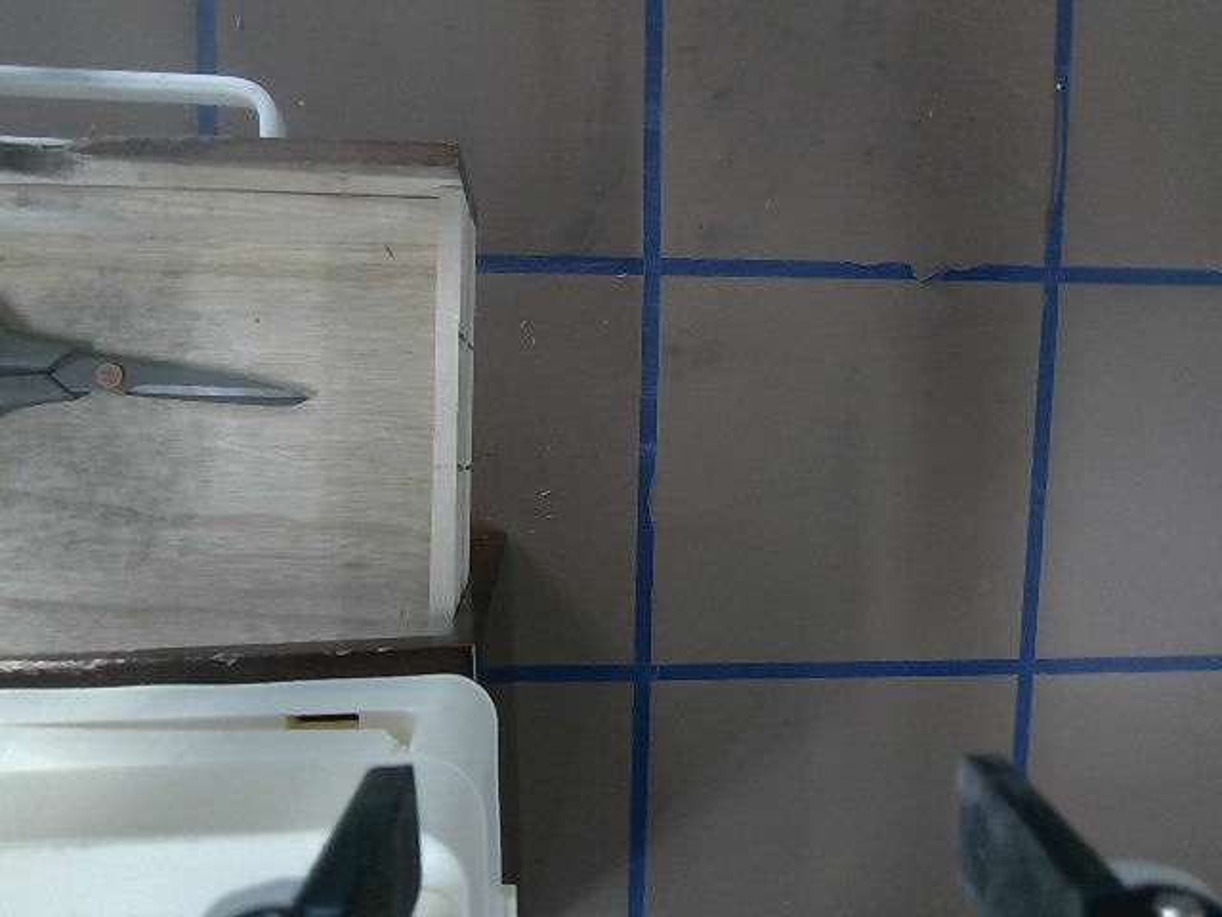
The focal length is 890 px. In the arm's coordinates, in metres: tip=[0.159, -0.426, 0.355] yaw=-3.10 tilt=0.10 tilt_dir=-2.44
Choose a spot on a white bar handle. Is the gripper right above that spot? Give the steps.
White bar handle: pixel (20, 81)
Going straight down, the gripper lands at: (592, 535)
Offset right in the image ≈ -0.227 m
Offset up in the image ≈ 0.207 m
Image right, in the arm's axes = (cos(yaw), sin(yaw)) = (cos(-3.10), sin(-3.10)) = (-0.999, -0.042)
Image up, in the arm's axes = (-sin(yaw), cos(yaw)) = (0.042, -0.999)
Move = offset right × image right + offset up × image up = -0.227 × (-0.999, -0.042) + 0.207 × (0.042, -0.999) = (0.235, -0.197) m
Target = tip + move = (0.159, -0.426) + (0.235, -0.197) = (0.394, -0.623) m
Distance to move = √(0.235² + (-0.197)²) = 0.307 m
Lined up (within 0.02 m)? 0.307 ≥ 0.02, so no
